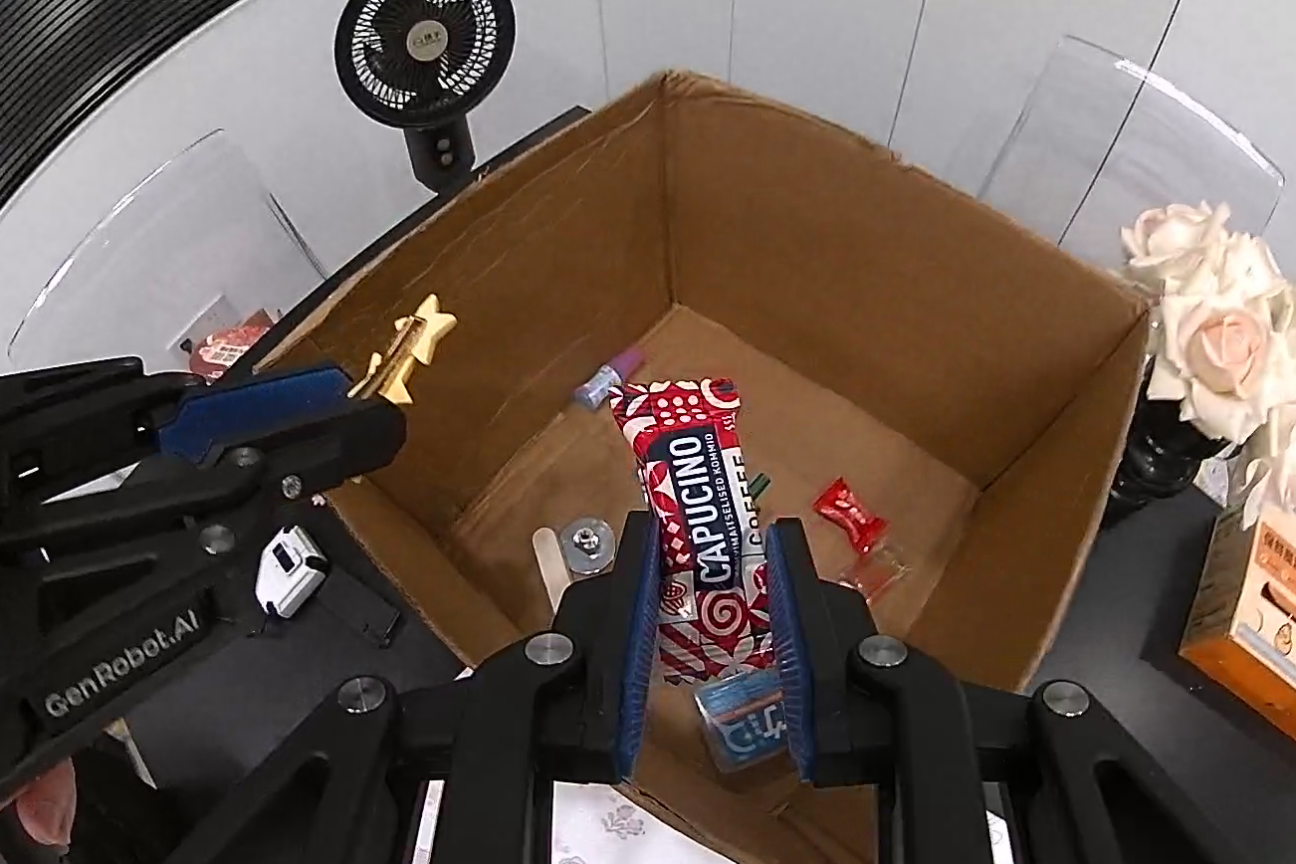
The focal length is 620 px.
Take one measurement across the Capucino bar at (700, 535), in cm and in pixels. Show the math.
Real span ~ 6.4 cm
Edge pixels: (669, 381), (729, 675)
Span in the image = sqrt((729 - 669)**2 + (675 - 381)**2) = 300 px
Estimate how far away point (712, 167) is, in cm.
35.0
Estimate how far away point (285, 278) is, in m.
1.051
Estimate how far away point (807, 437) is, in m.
0.422
